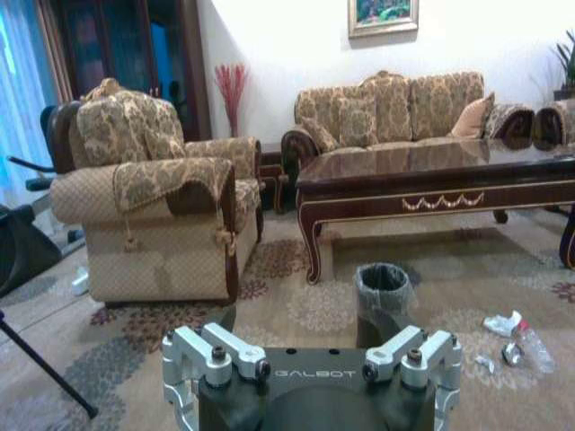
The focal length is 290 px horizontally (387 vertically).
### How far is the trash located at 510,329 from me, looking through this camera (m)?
1.276 m

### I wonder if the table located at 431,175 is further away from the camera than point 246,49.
nope

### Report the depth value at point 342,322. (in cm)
149.4 cm

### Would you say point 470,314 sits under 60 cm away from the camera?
nope

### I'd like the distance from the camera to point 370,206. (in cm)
171.0 cm

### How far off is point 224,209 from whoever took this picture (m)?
1.631 m

